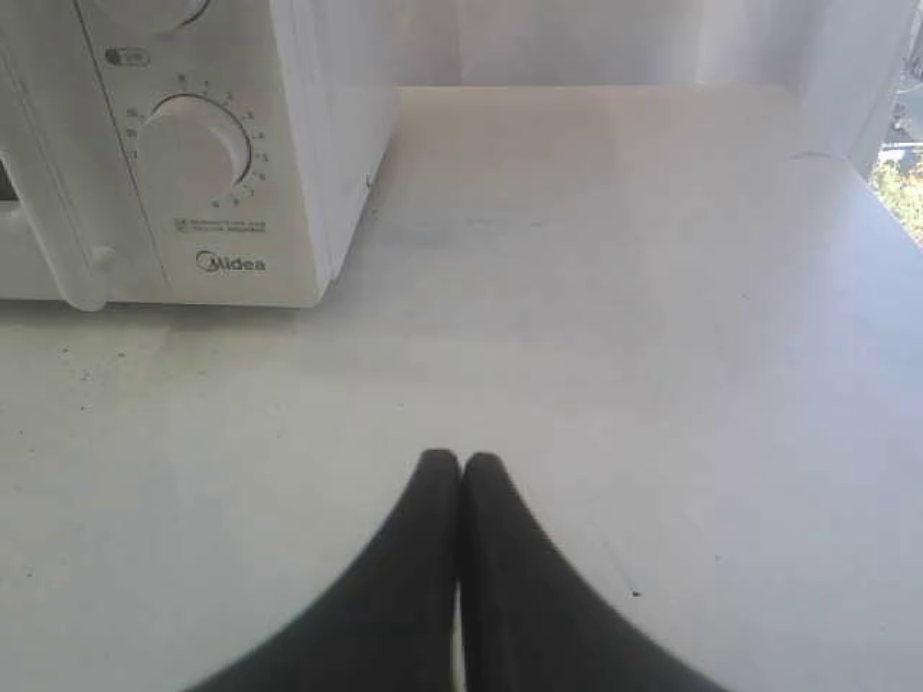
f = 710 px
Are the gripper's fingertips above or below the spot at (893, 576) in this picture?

Above.

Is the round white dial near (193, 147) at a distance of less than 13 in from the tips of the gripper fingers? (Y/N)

Y.

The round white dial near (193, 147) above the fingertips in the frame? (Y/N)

Y.

